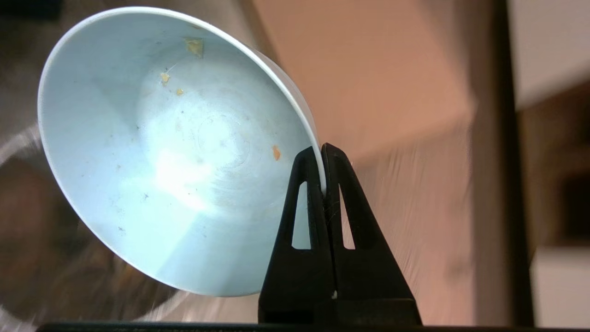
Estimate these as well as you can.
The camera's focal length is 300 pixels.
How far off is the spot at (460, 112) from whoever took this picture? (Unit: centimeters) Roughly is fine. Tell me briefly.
Close to 73 centimeters.
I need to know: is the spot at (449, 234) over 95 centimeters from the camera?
No
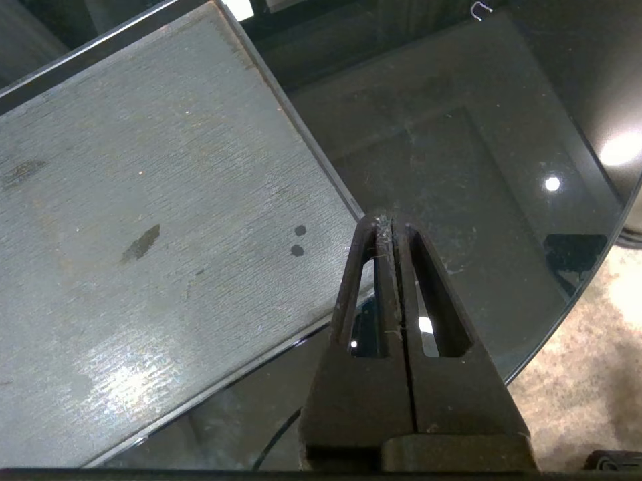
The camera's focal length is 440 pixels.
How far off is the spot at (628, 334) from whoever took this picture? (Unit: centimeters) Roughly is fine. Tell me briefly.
Close to 64 centimeters.
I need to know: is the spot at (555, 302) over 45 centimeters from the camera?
No
